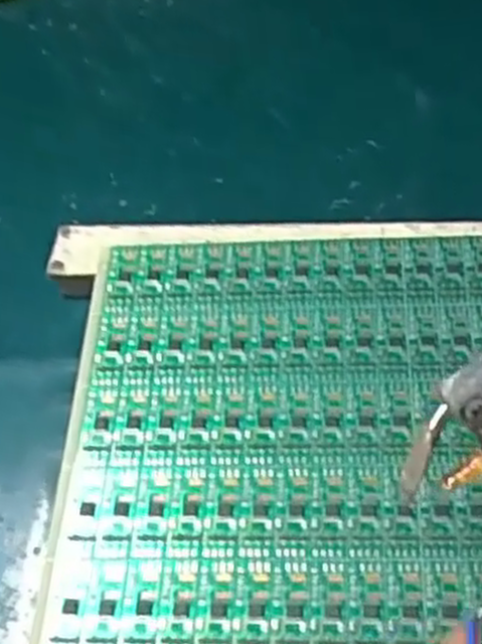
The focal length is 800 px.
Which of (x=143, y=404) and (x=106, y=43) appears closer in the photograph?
(x=143, y=404)

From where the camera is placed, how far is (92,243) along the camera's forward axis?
354mm

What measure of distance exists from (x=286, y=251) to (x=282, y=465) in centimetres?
9.3

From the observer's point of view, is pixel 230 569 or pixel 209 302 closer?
pixel 230 569

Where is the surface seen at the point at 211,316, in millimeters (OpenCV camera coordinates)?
(-11, -2, 317)

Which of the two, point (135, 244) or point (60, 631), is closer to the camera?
point (60, 631)

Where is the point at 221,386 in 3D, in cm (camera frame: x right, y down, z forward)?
(-0.7, 2.4, 30.1)

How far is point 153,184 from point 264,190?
0.054 m

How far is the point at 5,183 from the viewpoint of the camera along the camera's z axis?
1.344 ft

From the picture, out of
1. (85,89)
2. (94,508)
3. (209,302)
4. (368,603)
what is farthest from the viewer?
(85,89)

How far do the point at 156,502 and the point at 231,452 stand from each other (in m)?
0.031

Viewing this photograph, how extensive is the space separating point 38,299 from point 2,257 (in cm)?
3.6

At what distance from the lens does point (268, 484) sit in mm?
278

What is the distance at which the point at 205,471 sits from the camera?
0.283 metres

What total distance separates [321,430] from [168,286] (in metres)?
0.089

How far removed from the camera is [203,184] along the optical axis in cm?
39.2

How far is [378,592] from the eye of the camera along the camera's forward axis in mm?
253

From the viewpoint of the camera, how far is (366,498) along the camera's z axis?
0.270m

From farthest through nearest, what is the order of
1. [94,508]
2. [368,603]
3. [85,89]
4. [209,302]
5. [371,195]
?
[85,89] → [371,195] → [209,302] → [94,508] → [368,603]

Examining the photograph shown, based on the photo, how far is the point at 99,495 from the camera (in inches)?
11.12

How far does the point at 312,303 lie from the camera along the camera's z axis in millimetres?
313

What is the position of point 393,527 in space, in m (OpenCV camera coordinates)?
(0.051, 0.068, 0.264)

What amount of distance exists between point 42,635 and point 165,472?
64 mm
